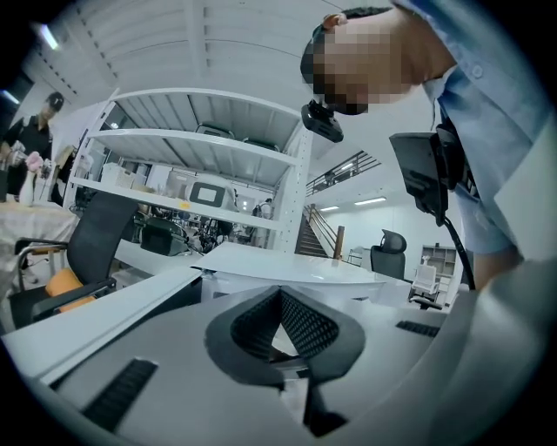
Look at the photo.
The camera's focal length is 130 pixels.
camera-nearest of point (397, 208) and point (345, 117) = Point (345, 117)
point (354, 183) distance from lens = 11.7 feet
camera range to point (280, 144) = 4.0 feet
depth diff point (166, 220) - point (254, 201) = -18.1 feet
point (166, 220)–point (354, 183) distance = 14.3 feet
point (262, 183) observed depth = 4.2 feet
